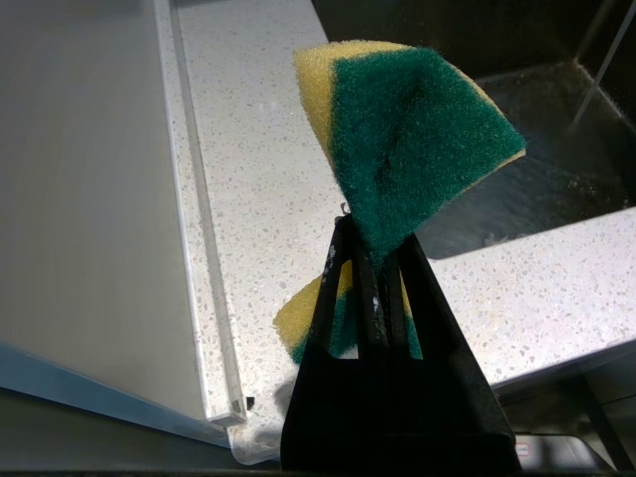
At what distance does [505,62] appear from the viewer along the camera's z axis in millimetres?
765

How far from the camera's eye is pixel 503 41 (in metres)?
0.733

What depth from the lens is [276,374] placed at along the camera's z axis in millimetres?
323

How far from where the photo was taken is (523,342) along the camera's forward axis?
32.1 cm

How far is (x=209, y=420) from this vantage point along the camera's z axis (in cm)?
28.1

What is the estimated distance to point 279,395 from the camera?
0.314 metres

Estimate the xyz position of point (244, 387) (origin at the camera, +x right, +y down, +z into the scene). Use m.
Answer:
(-0.054, 0.110, 0.319)

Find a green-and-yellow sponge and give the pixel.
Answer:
[412, 138]

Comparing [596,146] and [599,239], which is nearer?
[599,239]

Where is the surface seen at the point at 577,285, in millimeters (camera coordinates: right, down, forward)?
(213, 38, 342)

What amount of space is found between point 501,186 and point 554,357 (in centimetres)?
37.0

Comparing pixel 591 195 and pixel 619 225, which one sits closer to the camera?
pixel 619 225

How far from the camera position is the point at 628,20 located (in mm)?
660

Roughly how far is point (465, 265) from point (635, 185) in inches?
17.89

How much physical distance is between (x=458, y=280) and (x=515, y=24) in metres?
0.580

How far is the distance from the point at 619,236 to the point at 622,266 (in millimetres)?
30

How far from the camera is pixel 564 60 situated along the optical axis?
0.779m
